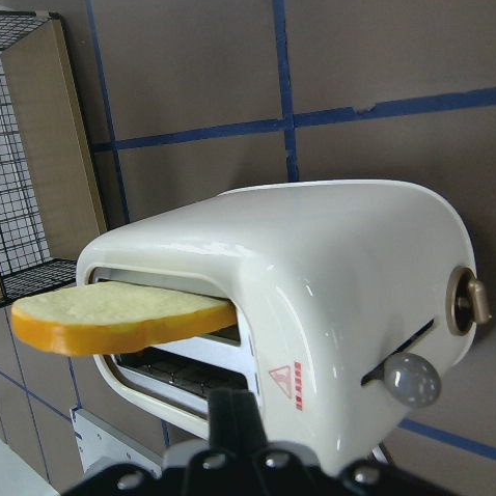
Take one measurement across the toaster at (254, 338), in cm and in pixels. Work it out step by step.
Physical span: about 25.1 cm
Edges: (102, 374), (482, 286)
Span in pixels = sqrt((482 - 102)^2 + (374 - 286)^2) = 390 px
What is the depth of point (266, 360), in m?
0.227
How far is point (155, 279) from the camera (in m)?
0.282
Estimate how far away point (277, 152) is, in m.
0.388
